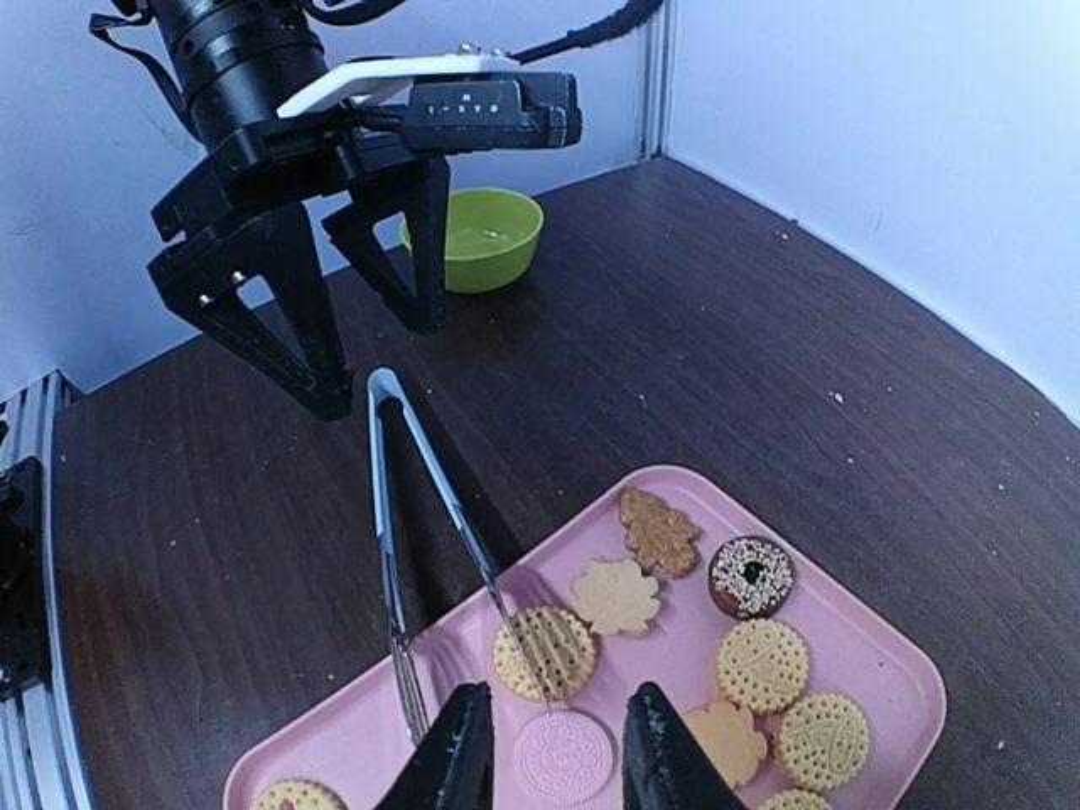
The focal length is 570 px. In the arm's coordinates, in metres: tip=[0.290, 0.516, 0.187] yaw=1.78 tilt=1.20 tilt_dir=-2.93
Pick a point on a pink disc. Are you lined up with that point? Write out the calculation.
Pink disc: at (564, 758)
Spot straight below the gripper: (565, 796)
Offset right in the picture ≈ 0.000 m
Offset up in the picture ≈ 0.017 m
Picture right, in the arm's axes = (cos(yaw), sin(yaw)) = (cos(1.78), sin(1.78)) = (-0.208, 0.978)
Picture up, in the arm's axes = (-sin(yaw), cos(yaw)) = (-0.978, -0.208)
Move = offset right × picture right + offset up × picture up = 0.000 × (-0.208, 0.978) + 0.017 × (-0.978, -0.208) = (-0.017, -0.004) m
New position = tip + move = (0.290, 0.516) + (-0.017, -0.004) = (0.273, 0.512) m
Length of the move = √((-0.017)² + (-0.004)²) = 0.017 m
Lined up (within 0.02 m)? 0.017 < 0.02, so yes
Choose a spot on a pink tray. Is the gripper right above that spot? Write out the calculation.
Pink tray: at (350, 746)
Spot straight below the gripper: (565, 796)
Offset right in the picture ≈ -0.099 m
Offset up in the picture ≈ 0.018 m
Picture right, in the arm's axes = (cos(yaw), sin(yaw)) = (cos(1.78), sin(1.78)) = (-0.208, 0.978)
Picture up, in the arm's axes = (-sin(yaw), cos(yaw)) = (-0.978, -0.208)
Move = offset right × picture right + offset up × picture up = -0.099 × (-0.208, 0.978) + 0.018 × (-0.978, -0.208) = (0.003, -0.101) m
New position = tip + move = (0.290, 0.516) + (0.003, -0.101) = (0.293, 0.415) m
Length of the move = √(0.003² + (-0.101)²) = 0.101 m
Lined up (within 0.02 m)? 0.101 ≥ 0.02, so no
